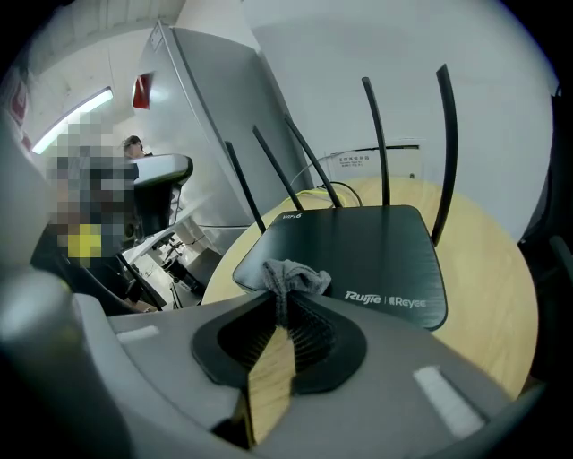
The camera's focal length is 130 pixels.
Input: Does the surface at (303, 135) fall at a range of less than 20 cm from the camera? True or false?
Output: False.
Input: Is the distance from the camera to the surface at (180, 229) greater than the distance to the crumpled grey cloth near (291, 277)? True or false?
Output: True.
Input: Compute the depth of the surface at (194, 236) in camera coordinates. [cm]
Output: 117.0 cm.
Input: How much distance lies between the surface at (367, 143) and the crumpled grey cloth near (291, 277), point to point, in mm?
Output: 455 mm.
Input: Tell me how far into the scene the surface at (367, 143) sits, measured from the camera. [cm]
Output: 34.4 cm.
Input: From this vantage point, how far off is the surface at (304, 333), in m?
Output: 0.079 m.
